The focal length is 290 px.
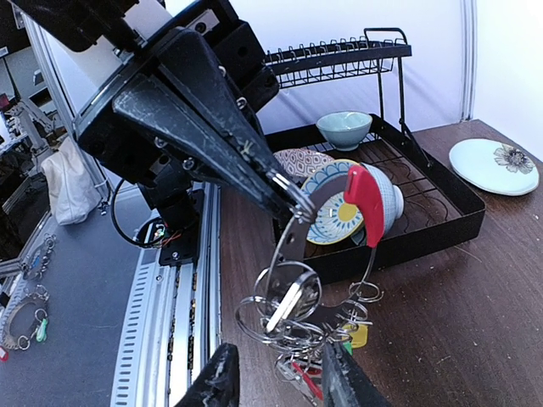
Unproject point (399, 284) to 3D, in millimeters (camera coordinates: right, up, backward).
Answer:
(158, -106, -334)

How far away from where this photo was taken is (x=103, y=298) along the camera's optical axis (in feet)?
1.31

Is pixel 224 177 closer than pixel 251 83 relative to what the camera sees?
Yes

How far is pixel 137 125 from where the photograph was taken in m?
0.10

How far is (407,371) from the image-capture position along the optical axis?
0.24m

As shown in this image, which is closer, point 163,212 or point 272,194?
point 272,194

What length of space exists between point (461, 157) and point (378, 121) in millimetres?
207

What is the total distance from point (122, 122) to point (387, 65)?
0.64 m

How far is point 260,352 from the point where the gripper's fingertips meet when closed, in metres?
0.24

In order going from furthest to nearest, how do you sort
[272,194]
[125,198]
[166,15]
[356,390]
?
[125,198] > [166,15] > [272,194] > [356,390]

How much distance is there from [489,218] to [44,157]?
4.912 ft

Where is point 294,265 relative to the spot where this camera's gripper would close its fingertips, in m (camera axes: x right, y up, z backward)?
(0.005, 0.032, -0.006)

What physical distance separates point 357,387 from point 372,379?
0.25 m

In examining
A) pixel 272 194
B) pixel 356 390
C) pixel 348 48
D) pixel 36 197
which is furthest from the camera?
pixel 36 197

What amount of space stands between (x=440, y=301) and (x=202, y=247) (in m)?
0.36

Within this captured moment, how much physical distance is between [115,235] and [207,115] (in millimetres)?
548

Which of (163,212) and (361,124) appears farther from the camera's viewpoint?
(361,124)

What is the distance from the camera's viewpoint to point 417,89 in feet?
2.10

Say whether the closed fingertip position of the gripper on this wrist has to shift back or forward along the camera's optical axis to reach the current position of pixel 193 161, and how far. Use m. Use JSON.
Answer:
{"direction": "forward", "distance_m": 0.036}

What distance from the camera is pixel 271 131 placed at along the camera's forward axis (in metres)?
0.66

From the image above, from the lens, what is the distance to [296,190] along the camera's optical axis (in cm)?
8.7

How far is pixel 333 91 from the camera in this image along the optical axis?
2.058ft

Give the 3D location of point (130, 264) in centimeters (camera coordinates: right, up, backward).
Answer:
(-25.6, -11.2, -45.8)

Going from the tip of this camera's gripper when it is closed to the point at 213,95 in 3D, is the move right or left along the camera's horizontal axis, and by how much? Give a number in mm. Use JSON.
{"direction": "left", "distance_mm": 23}

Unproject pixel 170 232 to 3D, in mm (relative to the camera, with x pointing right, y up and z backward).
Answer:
(-187, -57, -490)

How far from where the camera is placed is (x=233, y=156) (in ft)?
0.29

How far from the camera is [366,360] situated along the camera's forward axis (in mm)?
267
